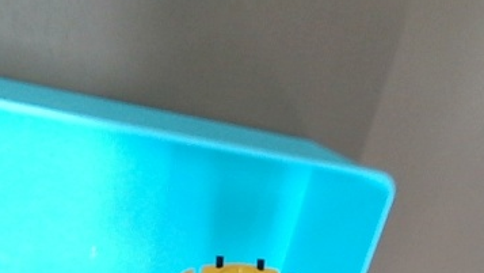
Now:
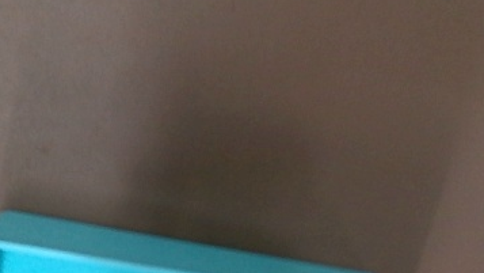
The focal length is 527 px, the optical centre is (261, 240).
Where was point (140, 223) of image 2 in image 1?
[34, 74]
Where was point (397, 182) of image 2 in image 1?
[342, 34]
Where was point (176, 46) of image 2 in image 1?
out of view
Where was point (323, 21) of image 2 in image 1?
out of view
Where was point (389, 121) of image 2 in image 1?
out of view
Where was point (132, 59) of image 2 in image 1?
out of view
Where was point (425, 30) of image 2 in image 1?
out of view
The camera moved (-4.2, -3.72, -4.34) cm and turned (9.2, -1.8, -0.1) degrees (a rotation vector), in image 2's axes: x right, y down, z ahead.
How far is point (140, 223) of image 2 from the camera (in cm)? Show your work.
In image 1: (34, 74)
Lens distortion: small
Without the rotation = (34, 74) rotated by (-9.2, 1.8, 0.1) degrees = (61, 164)
Parallax in x = 61 − 140 = -79 px
Pixels from centre = 61 − 261 = -200 px
Depth = (focal length × move right − pixels from centre × move ahead) / parallax = (527 × (-4.2) − (-200) × (-4.34)) / (-79) = (-2213.4 − 868) / (-79) = -3081.4 / (-79) = 39.0 cm
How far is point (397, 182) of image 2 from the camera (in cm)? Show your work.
In image 1: (342, 34)
Lens distortion: small
Without the rotation = (342, 34) rotated by (-9.2, 1.8, 0.1) degrees = (355, 126)
Parallax in y = 126 − 182 = -56 px
Pixels from centre = 126 − 240 = -114 px
Depth = (focal length × move down − pixels from centre × move ahead) / parallax = (527 × (-3.72) − (-114) × (-4.34)) / (-56) = (-1960.44 − 494.76) / (-56) = -2455.2 / (-56) = 43.8 cm
